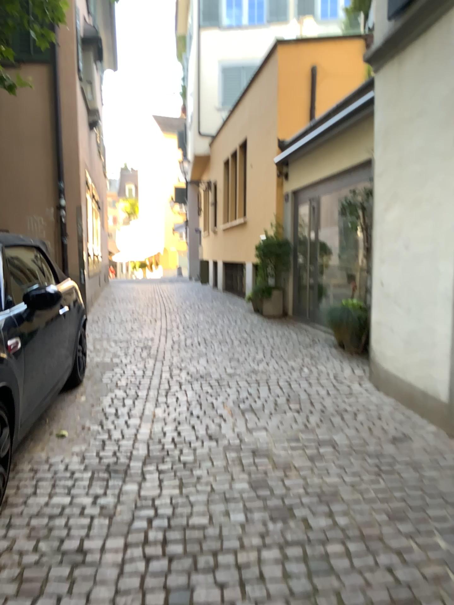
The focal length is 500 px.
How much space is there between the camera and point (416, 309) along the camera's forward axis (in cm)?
376

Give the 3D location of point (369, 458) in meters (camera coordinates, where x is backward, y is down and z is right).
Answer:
(-3.04, 0.99, 0.87)

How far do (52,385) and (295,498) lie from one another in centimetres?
210

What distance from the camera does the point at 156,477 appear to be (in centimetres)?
288

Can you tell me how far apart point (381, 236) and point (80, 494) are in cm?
317

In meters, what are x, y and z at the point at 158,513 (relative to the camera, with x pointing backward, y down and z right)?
(-2.48, 1.08, -0.34)

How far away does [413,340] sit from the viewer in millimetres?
3809

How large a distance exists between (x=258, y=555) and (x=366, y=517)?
23.4 inches

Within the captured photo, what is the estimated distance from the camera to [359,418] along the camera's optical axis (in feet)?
12.3

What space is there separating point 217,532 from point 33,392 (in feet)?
5.15

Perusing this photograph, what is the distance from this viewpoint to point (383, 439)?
11.0ft

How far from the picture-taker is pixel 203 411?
4020 millimetres

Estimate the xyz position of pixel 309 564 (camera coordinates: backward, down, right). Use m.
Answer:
(-2.04, 1.09, 0.34)

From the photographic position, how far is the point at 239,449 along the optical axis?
10.6 feet

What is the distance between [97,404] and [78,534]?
1955 mm

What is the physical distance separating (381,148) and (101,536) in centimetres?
368

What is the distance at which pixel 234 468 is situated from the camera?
2.96 meters

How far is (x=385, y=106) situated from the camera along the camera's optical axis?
4199 mm
